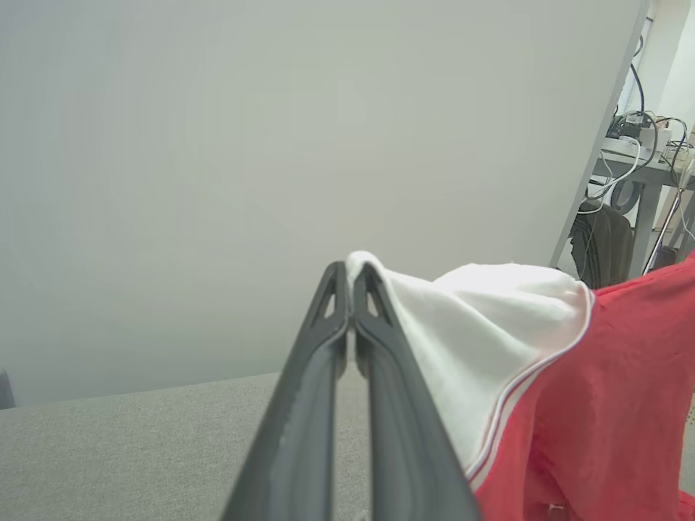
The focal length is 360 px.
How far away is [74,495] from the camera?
31.8cm

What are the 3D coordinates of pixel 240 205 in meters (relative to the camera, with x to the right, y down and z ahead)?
(-0.186, -0.097, 0.612)

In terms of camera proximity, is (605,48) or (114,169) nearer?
(114,169)

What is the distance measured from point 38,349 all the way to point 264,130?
0.56 meters

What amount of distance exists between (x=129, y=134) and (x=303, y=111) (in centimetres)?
27.3

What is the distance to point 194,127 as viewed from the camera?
21.22 inches

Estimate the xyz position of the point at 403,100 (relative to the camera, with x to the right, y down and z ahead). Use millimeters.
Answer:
(101, -286, 624)

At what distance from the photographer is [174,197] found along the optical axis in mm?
573

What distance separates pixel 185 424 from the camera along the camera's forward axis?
415 mm

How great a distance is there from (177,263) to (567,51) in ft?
2.79

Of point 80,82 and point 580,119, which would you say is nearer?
point 80,82

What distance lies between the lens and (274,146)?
0.59 meters

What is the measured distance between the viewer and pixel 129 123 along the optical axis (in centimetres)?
51.0

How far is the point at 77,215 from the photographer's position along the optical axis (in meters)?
0.54

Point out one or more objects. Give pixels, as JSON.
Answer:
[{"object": "white sleeve", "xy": [475, 341]}]

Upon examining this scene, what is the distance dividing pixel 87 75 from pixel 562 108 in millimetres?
859

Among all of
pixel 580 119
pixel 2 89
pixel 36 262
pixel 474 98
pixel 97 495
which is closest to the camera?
pixel 97 495

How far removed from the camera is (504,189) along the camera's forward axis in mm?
771
